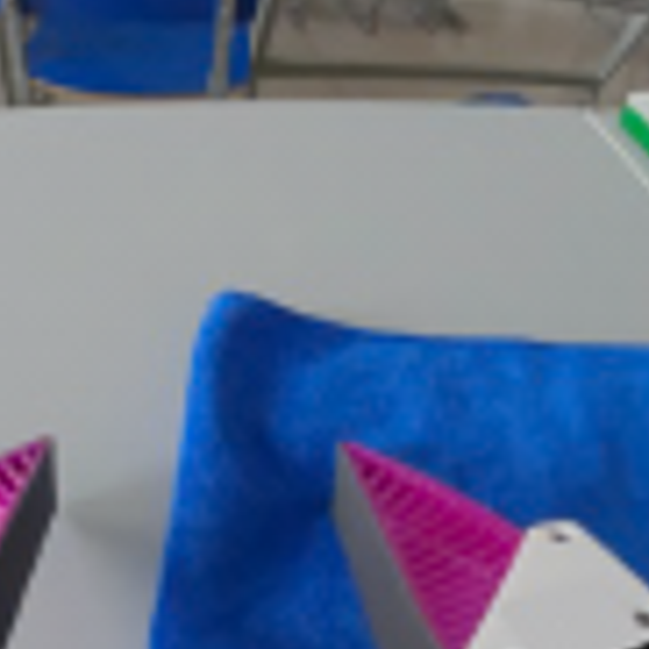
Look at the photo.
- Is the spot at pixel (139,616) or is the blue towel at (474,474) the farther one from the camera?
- the blue towel at (474,474)
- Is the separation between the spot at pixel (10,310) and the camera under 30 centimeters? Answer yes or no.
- yes
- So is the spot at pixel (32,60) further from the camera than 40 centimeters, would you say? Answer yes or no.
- yes
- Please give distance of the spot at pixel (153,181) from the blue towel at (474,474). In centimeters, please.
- 20.1 centimeters
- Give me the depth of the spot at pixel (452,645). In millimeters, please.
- 88 millimeters
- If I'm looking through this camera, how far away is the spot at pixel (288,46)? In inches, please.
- 75.0 inches
